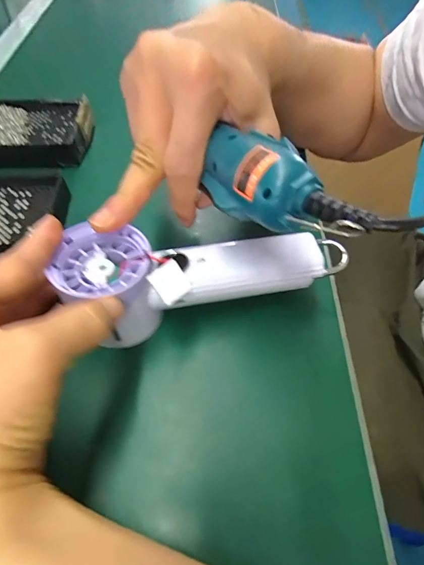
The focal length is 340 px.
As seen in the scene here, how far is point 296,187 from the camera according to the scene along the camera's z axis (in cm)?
17.1

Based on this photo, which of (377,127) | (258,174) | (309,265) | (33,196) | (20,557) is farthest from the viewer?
(377,127)

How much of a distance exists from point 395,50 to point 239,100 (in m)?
0.22

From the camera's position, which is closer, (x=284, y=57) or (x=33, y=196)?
(x=284, y=57)

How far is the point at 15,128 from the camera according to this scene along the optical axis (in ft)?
1.27

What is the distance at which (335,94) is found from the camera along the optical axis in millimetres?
336

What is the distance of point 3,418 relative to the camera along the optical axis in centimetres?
11.6

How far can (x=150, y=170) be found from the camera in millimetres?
226

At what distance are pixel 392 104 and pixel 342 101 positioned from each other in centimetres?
4.7

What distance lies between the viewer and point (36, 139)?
388 millimetres

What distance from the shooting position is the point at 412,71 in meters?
0.33

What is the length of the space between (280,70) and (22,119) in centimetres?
28.5

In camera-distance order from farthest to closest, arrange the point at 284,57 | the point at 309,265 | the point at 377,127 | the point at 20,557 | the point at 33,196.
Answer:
the point at 377,127 → the point at 33,196 → the point at 284,57 → the point at 309,265 → the point at 20,557

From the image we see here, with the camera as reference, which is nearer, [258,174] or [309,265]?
[258,174]

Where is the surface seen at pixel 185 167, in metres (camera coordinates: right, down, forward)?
(-0.016, -0.065, 0.217)

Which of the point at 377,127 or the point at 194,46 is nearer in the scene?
the point at 194,46

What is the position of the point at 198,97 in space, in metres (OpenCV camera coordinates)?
(-0.008, -0.096, 0.204)

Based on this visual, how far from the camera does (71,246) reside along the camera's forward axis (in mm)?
224

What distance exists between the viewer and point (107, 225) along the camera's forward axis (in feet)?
0.72

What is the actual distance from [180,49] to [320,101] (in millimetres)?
179

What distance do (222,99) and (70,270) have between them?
13.4cm

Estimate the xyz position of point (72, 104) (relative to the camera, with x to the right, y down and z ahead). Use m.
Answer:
(-0.156, -0.190, 0.416)
